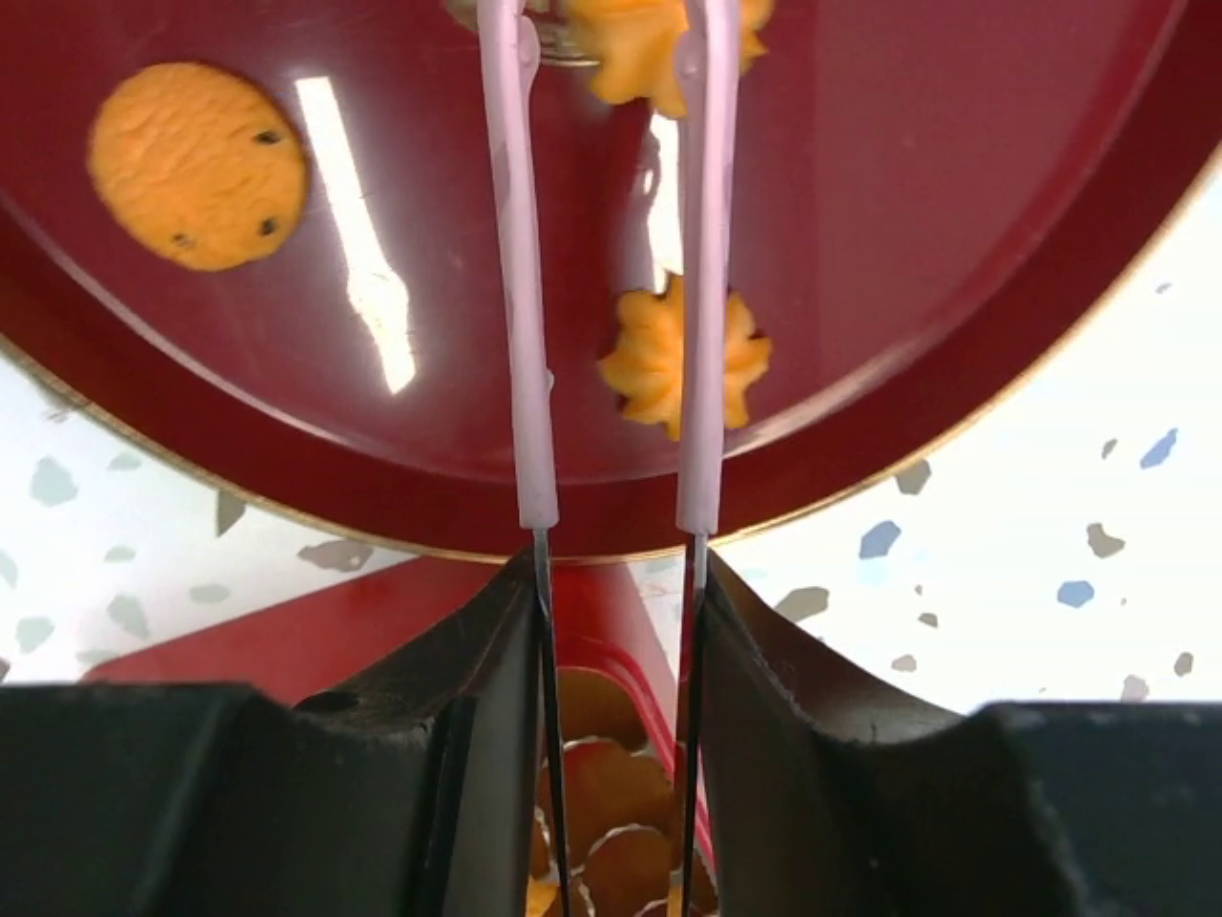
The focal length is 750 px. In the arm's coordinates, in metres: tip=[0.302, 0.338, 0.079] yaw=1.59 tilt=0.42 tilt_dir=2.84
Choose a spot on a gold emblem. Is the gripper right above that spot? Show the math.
Gold emblem: at (562, 52)
Spot straight below the gripper: (589, 428)
Error right in the image ≈ -0.004 m
Error up in the image ≈ 0.090 m
Image right, in the arm's axes = (cos(yaw), sin(yaw)) = (cos(1.59), sin(1.59)) = (-0.019, 1.000)
Image up, in the arm's axes = (-sin(yaw), cos(yaw)) = (-1.000, -0.019)
Move = error right × image right + error up × image up = -0.004 × (-0.019, 1.000) + 0.090 × (-1.000, -0.019) = (-0.090, -0.006) m
Goal = tip + move = (0.302, 0.338) + (-0.090, -0.006) = (0.212, 0.332) m
Distance to move = √((-0.090)² + (-0.006)²) = 0.090 m
Lined up (within 0.02 m)? 0.090 ≥ 0.02, so no
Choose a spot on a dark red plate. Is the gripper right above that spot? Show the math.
Dark red plate: at (957, 167)
Spot straight below the gripper: (589, 428)
Error right in the image ≈ 0.091 m
Error up in the image ≈ 0.066 m
Image right, in the arm's axes = (cos(yaw), sin(yaw)) = (cos(1.59), sin(1.59)) = (-0.019, 1.000)
Image up, in the arm's axes = (-sin(yaw), cos(yaw)) = (-1.000, -0.019)
Move = error right × image right + error up × image up = 0.091 × (-0.019, 1.000) + 0.066 × (-1.000, -0.019) = (-0.068, 0.090) m
Goal = tip + move = (0.302, 0.338) + (-0.068, 0.090) = (0.234, 0.428) m
Distance to move = √((-0.068)² + 0.090²) = 0.113 m
Lined up (within 0.02 m)? 0.113 ≥ 0.02, so no
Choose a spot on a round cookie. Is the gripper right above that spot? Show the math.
Round cookie: at (197, 161)
Spot straight below the gripper: (589, 428)
Error right in the image ≈ -0.082 m
Error up in the image ≈ 0.071 m
Image right, in the arm's axes = (cos(yaw), sin(yaw)) = (cos(1.59), sin(1.59)) = (-0.019, 1.000)
Image up, in the arm's axes = (-sin(yaw), cos(yaw)) = (-1.000, -0.019)
Move = error right × image right + error up × image up = -0.082 × (-0.019, 1.000) + 0.071 × (-1.000, -0.019) = (-0.069, -0.083) m
Goal = tip + move = (0.302, 0.338) + (-0.069, -0.083) = (0.233, 0.255) m
Distance to move = √((-0.069)² + (-0.083)²) = 0.108 m
Lined up (within 0.02 m)? 0.108 ≥ 0.02, so no
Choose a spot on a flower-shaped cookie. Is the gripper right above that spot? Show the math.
Flower-shaped cookie: at (642, 367)
Spot straight below the gripper: (589, 428)
Error right in the image ≈ 0.012 m
Error up in the image ≈ 0.020 m
Image right, in the arm's axes = (cos(yaw), sin(yaw)) = (cos(1.59), sin(1.59)) = (-0.019, 1.000)
Image up, in the arm's axes = (-sin(yaw), cos(yaw)) = (-1.000, -0.019)
Move = error right × image right + error up × image up = 0.012 × (-0.019, 1.000) + 0.020 × (-1.000, -0.019) = (-0.020, 0.012) m
Goal = tip + move = (0.302, 0.338) + (-0.020, 0.012) = (0.282, 0.350) m
Distance to move = √((-0.020)² + 0.012²) = 0.023 m
Lined up (within 0.02 m)? 0.023 ≥ 0.02, so no
